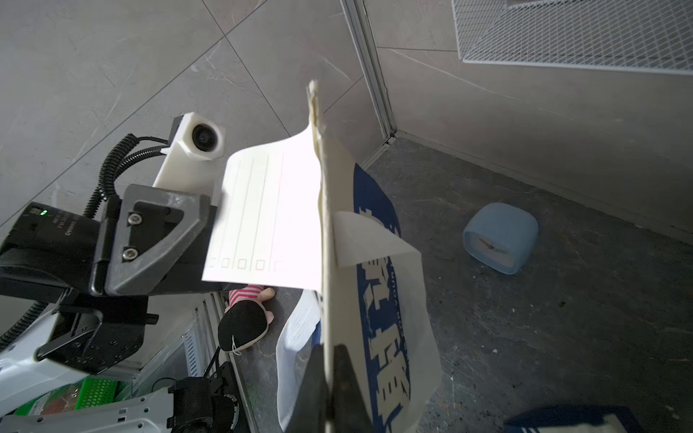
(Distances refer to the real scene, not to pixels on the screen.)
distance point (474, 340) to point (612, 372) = 6.1 inches
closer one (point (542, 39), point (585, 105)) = point (542, 39)
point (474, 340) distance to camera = 15.4 inches
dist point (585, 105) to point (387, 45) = 16.0 inches
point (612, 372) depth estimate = 12.3 inches
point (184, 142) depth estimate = 5.8 inches
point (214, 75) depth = 19.4 inches
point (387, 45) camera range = 23.1 inches
